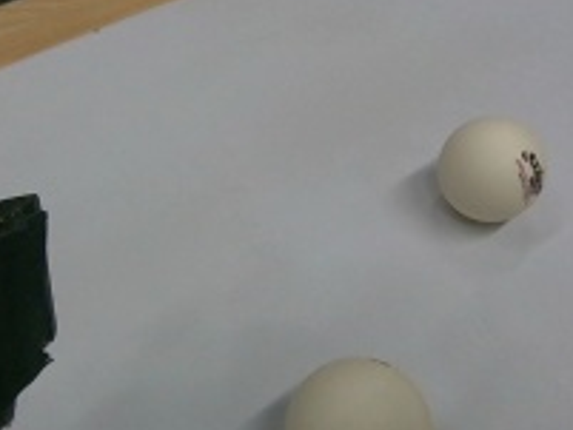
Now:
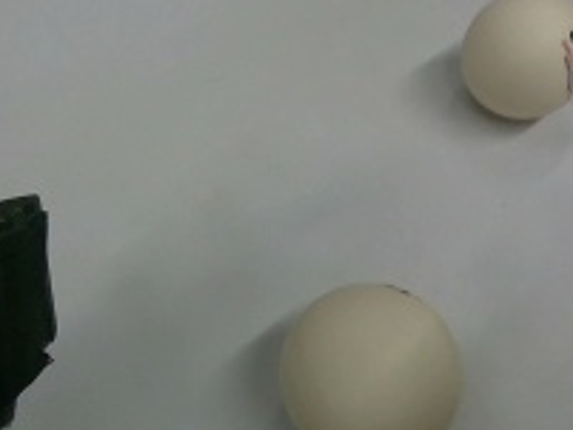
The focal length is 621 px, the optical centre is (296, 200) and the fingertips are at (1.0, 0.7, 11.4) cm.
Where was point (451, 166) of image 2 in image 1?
[431, 262]
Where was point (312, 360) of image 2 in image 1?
[309, 420]
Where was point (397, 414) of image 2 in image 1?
out of view
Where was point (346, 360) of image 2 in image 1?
[336, 416]
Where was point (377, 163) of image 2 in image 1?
[366, 260]
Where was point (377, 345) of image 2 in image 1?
[363, 403]
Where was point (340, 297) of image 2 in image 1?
[331, 368]
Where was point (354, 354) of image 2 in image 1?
[343, 412]
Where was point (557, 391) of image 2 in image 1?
out of view
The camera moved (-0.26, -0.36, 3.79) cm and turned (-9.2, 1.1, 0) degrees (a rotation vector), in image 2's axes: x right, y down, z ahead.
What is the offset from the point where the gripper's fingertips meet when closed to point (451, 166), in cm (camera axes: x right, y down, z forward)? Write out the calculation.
Match in image 1: (431, 262)
Lens distortion: small
Corrected for the turn = (431, 262) rotated by (9.2, -1.1, 0) degrees = (418, 162)
Disparity in x = 418 - 451 = -33 px
Pixels from centre = 418 - 296 = 122 px
Depth = (focal length · move right - pixels from centre · move ahead) / disparity = (621 · (-0.26) - 122 · 3.79) / (-33) = (-161.46 - 462.38) / (-33) = -623.84 / (-33) = 18.9 cm
Right of the camera = (x - centre x) · depth / focal length = (451 - 296) · 18.9 / 621 = 4.7 cm
Down from the camera = (y - centre y) · depth / focal length = (166 - 200) · 18.9 / 621 = -1.0 cm
Offset = (right, down, depth) - fingertips = (4.7, -1.0, 18.9) - (1.0, 0.7, 11.4) = (3.7, -1.7, 7.5) cm
Between the fingers? no
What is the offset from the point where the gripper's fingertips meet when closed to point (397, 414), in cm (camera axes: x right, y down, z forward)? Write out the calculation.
Match in image 1: out of view, so can't triangulate
Estimated depth ≈ 12.3 cm
Right of the camera = (x - centre x) · depth / focal length = (397 - 296) · 12.3 / 621 = 2.0 cm
Down from the camera = (y - centre y) · depth / focal length = (414 - 200) · 12.3 / 621 = 4.2 cm
Offset = (right, down, depth) - fingertips = (2.0, 4.2, 12.3) - (1.0, 0.7, 11.4) = (1.0, 3.5, 0.9) cm
Between the fingers? no
